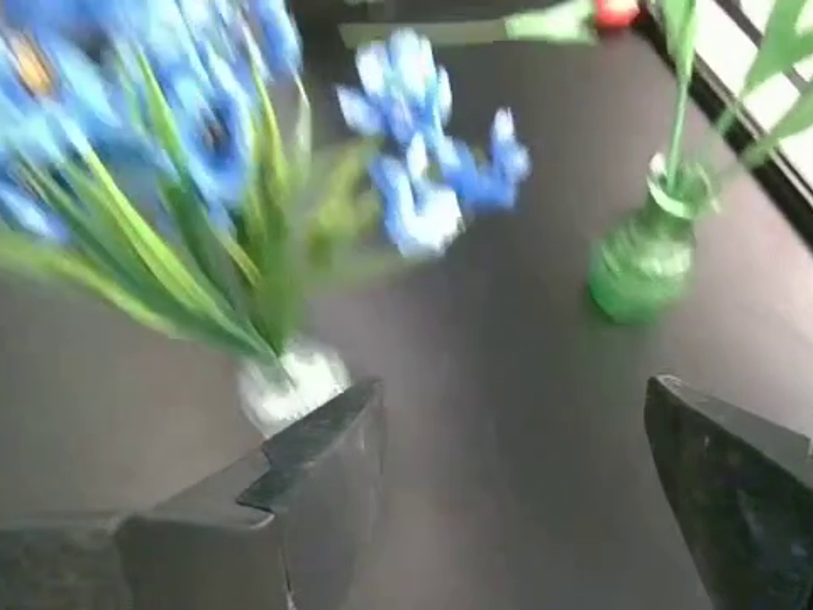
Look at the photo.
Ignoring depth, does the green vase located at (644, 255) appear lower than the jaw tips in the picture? No
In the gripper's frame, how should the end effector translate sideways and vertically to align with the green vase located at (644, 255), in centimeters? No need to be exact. Right by 10 cm, then down by 4 cm
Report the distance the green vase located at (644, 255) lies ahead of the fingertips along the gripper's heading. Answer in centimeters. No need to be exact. Approximately 27 cm
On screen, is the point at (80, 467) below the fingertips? Yes
